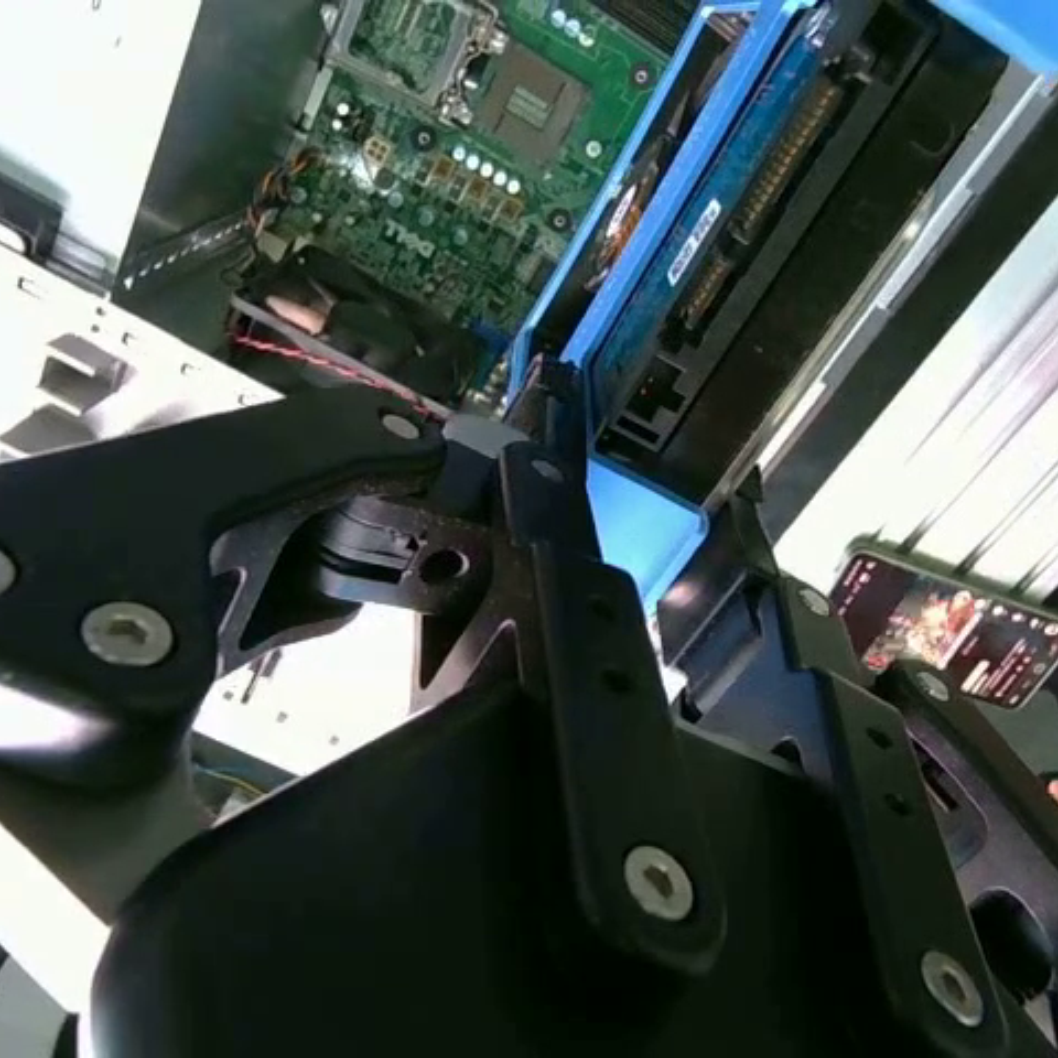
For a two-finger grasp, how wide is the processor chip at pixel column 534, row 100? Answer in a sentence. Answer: The span of the processor chip at pixel column 534, row 100 from edge to edge is 4.3 centimeters.
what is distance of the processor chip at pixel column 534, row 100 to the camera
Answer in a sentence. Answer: The processor chip at pixel column 534, row 100 has a depth from the camera of 40.7 centimeters.
